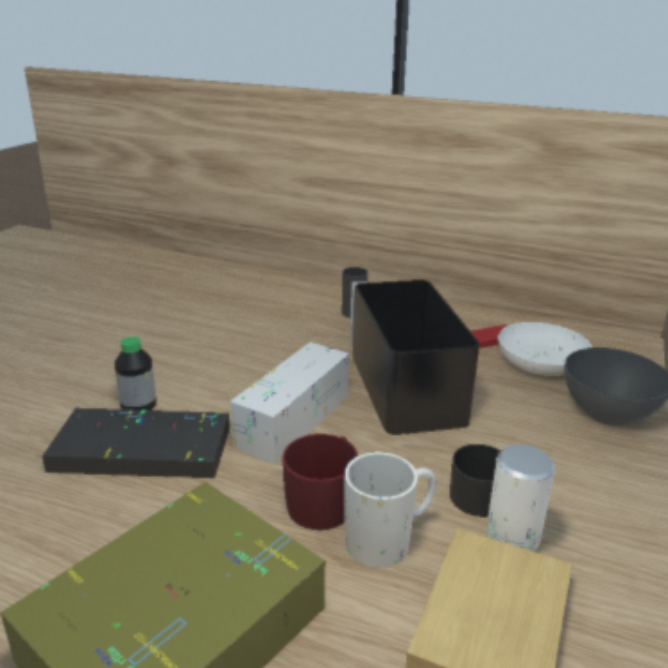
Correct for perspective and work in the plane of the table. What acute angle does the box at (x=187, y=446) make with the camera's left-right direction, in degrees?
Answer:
2°
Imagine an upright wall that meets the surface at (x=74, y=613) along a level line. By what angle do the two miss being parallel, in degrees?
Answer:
90°
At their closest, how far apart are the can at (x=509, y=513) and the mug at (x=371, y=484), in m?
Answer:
0.068 m
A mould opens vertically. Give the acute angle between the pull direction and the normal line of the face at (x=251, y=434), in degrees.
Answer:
90°
